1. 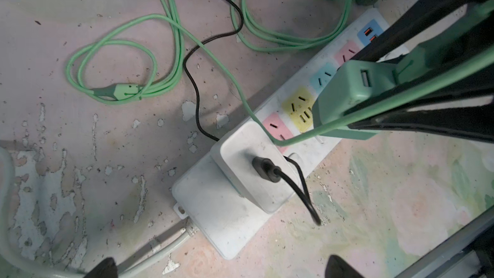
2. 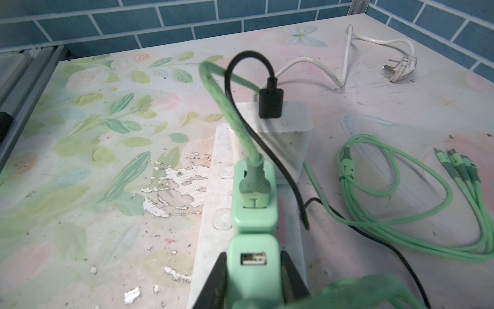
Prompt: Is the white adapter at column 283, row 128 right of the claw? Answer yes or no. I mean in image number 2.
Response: Yes

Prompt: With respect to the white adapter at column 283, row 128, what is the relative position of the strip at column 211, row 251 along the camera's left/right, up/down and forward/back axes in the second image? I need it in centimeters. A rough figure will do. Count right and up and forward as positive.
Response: [-5, -8, 1]

